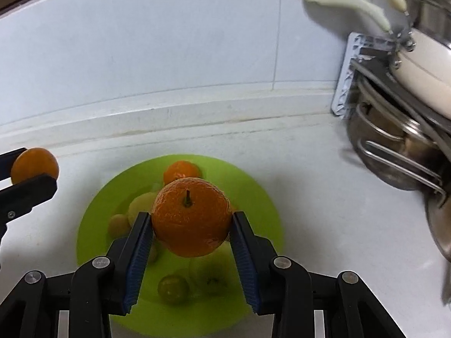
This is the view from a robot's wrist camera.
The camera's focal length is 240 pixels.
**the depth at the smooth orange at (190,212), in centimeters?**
approx. 10.2 cm

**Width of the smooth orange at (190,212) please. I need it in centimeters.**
approx. 3.9 cm

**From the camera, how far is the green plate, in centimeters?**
approx. 17.6 cm

